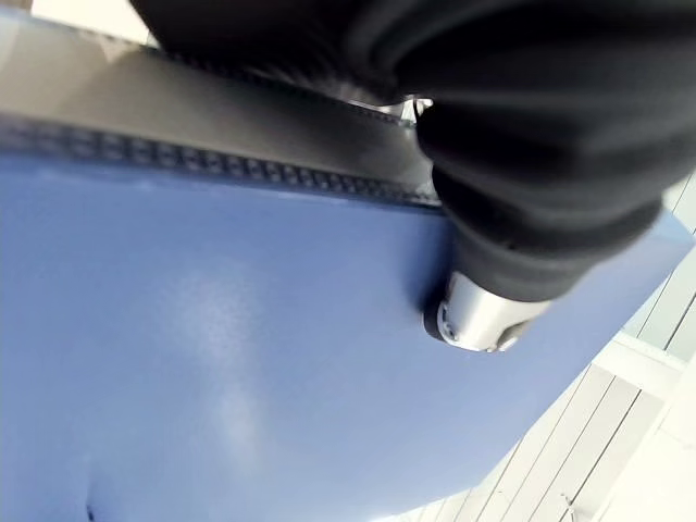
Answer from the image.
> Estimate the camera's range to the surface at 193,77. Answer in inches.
Approximately 2.8 in.
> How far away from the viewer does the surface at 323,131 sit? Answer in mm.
Roughly 76 mm.
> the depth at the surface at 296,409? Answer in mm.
Somewhere near 98 mm.
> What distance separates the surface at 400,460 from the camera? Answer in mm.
162 mm or so.
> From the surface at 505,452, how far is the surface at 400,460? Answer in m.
Around 0.117 m, point to point.
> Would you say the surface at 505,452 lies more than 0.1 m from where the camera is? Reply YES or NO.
YES
